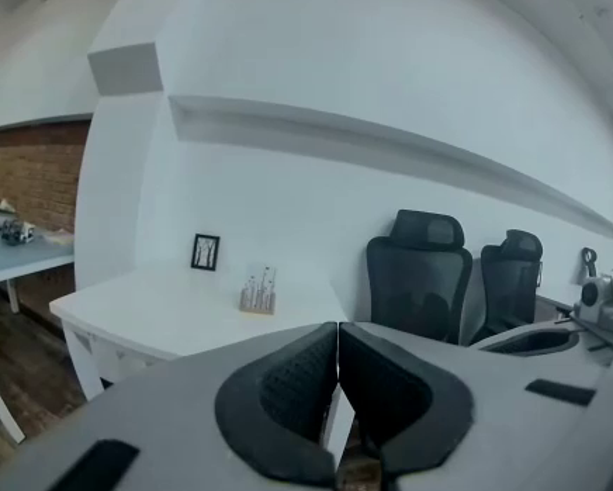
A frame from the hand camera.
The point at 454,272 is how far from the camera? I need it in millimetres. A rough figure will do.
857 millimeters.
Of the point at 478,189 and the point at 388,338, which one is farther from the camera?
The point at 478,189.
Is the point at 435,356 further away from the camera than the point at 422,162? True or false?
False.
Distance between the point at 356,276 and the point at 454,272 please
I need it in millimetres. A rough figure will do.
474 millimeters.
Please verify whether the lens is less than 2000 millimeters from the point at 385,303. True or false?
True.
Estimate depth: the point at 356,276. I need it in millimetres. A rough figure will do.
997 millimeters.
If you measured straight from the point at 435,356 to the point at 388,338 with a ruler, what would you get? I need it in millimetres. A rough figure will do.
27 millimeters.
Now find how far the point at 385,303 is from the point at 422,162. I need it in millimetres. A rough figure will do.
726 millimeters.
